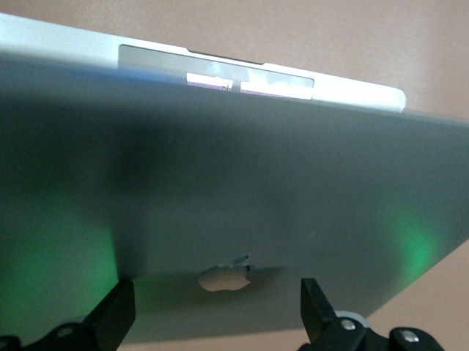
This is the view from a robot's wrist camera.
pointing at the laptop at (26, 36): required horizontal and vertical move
Relative to where the gripper currently aims, the laptop at (26, 36) lies 10.6 cm left and 14.1 cm up.
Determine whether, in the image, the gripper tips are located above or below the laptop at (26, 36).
The gripper tips appear below the laptop at (26, 36) in the image.
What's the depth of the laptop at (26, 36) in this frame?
The laptop at (26, 36) sits 15.6 cm from the camera.
